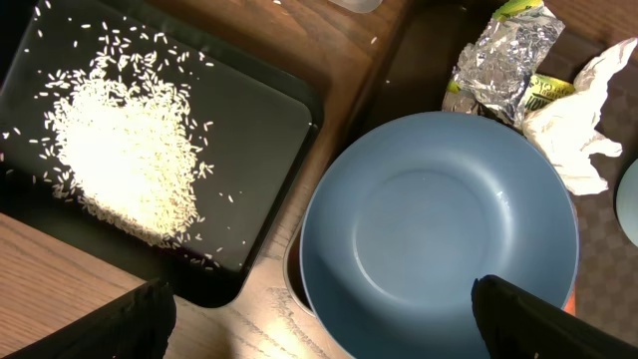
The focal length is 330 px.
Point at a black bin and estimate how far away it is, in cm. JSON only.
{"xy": [289, 110], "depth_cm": 27.1}
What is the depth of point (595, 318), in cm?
28.7
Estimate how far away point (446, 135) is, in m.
0.25
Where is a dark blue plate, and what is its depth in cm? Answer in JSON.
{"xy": [438, 229], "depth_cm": 27.8}
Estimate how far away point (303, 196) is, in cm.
28.0
